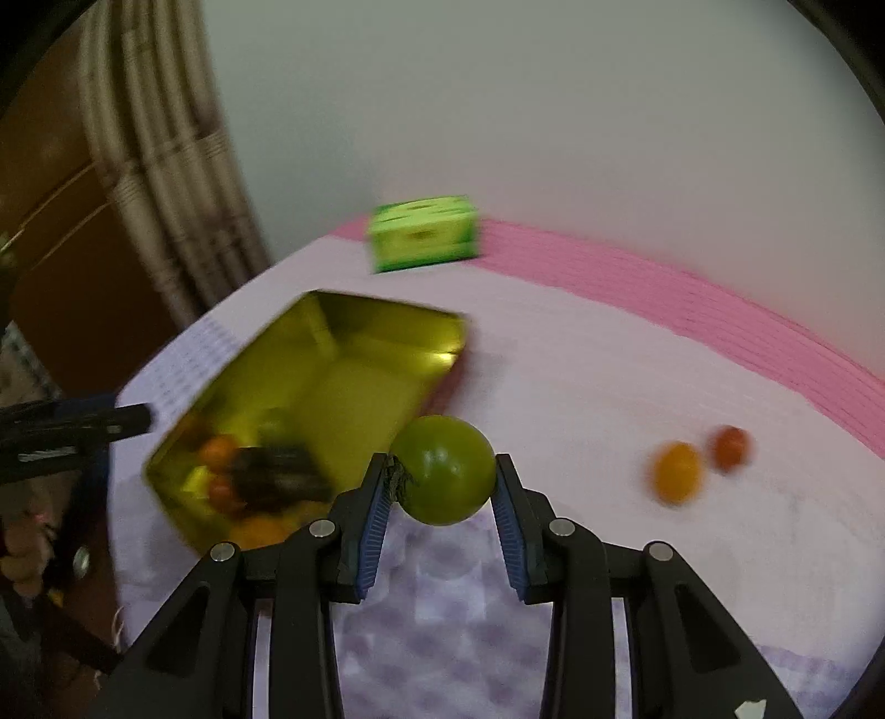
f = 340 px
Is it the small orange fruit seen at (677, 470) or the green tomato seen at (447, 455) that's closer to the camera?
green tomato
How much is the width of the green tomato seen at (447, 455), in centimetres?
2.7
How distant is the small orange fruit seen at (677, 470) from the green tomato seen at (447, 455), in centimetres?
15.6
